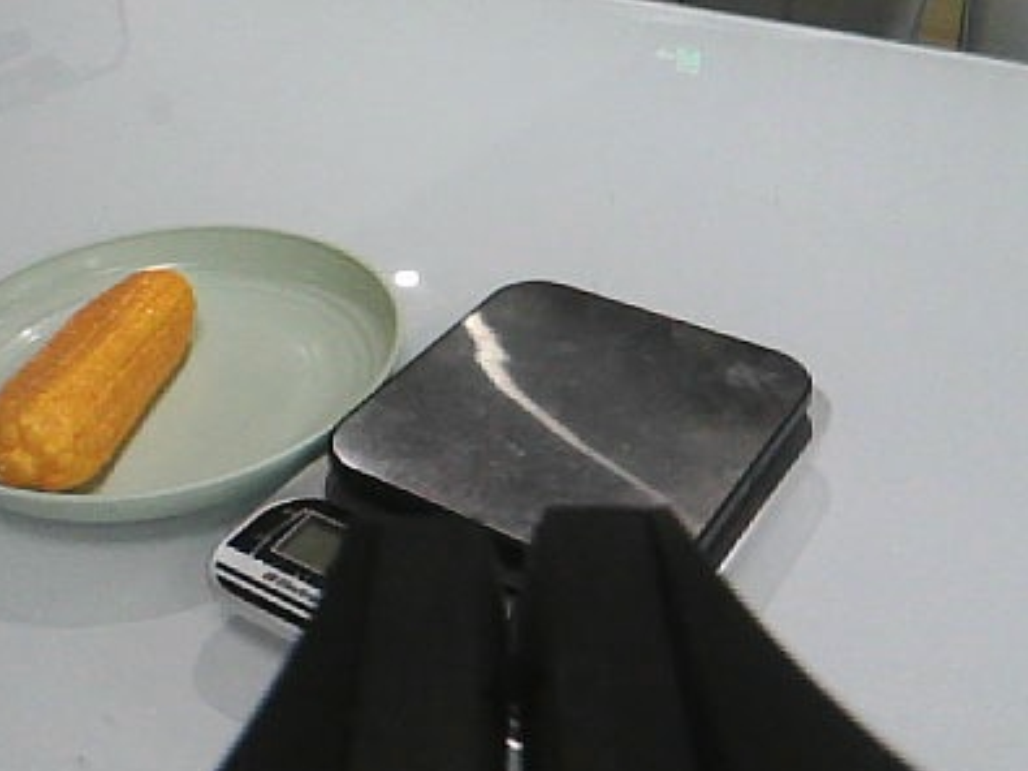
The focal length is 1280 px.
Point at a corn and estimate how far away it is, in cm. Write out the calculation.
Location: (58, 420)
Endpoints: (50, 340), (136, 427)
Apparent span = √((136 − 50)² + (427 − 340)²) = 122 px
Physical span ≈ 4.7 cm
Depth = focal length × physical span ÷ apparent span = 1280 × 4.7 ÷ 122 = 49.3 cm
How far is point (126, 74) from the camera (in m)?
0.865
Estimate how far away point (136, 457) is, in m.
0.492
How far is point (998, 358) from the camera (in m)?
0.548
